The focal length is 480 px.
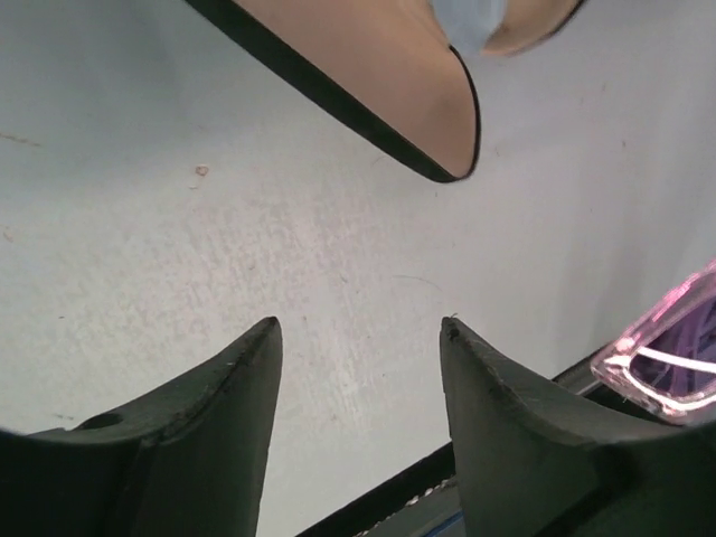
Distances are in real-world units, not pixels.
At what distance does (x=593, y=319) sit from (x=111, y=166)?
1.121ft

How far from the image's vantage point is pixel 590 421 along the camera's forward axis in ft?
0.226

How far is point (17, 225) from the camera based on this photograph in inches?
6.19

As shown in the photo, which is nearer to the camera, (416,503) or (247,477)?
(247,477)

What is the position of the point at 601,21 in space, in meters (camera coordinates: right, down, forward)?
(0.121, -0.122, 0.235)

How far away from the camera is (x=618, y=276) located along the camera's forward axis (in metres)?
0.355

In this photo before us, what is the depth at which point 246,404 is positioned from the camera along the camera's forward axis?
103mm

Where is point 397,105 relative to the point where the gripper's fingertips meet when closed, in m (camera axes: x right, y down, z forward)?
(0.012, -0.071, 0.005)

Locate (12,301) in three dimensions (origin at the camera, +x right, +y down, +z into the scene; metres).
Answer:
(-0.120, 0.011, 0.167)

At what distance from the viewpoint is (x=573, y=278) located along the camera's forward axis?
1.074 feet

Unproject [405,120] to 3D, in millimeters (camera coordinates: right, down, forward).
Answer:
(16, -48, 156)

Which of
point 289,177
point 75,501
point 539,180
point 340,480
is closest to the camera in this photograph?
point 75,501

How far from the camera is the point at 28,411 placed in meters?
0.187

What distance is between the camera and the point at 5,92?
5.52 inches

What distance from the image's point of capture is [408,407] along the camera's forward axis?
0.306m

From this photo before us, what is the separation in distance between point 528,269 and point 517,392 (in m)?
0.228

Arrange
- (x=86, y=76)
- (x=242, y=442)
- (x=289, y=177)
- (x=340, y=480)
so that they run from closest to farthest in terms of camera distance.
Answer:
(x=242, y=442) → (x=86, y=76) → (x=289, y=177) → (x=340, y=480)

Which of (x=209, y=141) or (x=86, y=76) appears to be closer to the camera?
(x=86, y=76)

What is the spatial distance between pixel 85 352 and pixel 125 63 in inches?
4.30

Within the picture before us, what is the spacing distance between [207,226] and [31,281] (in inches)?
2.44

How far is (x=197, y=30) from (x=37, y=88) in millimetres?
51

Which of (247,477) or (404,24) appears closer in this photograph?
(247,477)

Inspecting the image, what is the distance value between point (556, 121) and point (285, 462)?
0.786 ft

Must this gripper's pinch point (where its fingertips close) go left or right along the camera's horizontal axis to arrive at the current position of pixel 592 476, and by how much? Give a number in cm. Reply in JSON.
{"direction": "right", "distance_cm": 2.4}

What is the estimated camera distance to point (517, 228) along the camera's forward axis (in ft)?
0.906

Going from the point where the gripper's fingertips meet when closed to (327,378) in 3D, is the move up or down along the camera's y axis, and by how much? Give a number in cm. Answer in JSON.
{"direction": "down", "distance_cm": 4.1}

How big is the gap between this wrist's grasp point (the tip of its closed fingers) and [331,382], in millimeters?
121
